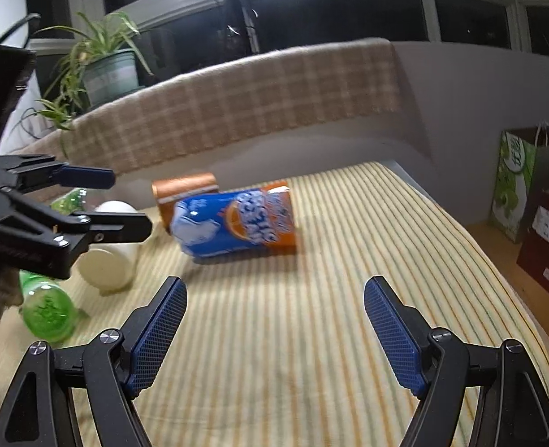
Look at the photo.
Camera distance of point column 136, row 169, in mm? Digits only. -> 445
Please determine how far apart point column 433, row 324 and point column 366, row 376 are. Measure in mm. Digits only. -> 63
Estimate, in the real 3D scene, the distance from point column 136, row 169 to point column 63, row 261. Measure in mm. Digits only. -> 402
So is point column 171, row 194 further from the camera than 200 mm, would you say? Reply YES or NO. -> YES
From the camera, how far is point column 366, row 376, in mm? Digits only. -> 152
